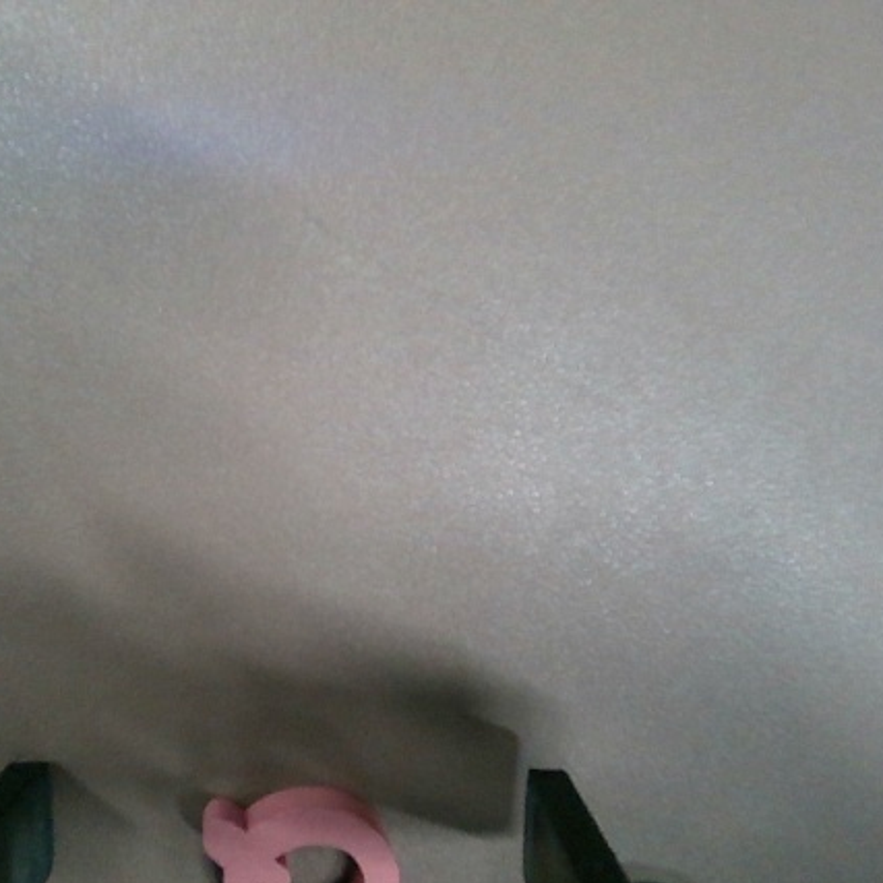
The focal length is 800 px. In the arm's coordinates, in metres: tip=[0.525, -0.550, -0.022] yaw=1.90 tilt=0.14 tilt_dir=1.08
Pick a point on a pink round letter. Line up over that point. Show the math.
Pink round letter: pixel (302, 871)
Going straight down, the gripper lands at: (291, 808)
Offset right in the picture ≈ 0.002 m
Offset up in the picture ≈ -0.005 m
Picture right, in the arm's axes = (cos(yaw), sin(yaw)) = (cos(1.90), sin(1.90)) = (-0.323, 0.946)
Picture up, in the arm's axes = (-sin(yaw), cos(yaw)) = (-0.946, -0.323)
Move = offset right · picture right + offset up · picture up = 0.002 · (-0.323, 0.946) + (-0.005) · (-0.946, -0.323) = (0.004, 0.004) m
Goal = tip + move = (0.525, -0.550) + (0.004, 0.004) = (0.529, -0.546) m
Length of the move = √(0.004² + 0.004²) = 0.006 m
Lined up to begin with (within 0.02 m)? 0.006 < 0.02, so yes
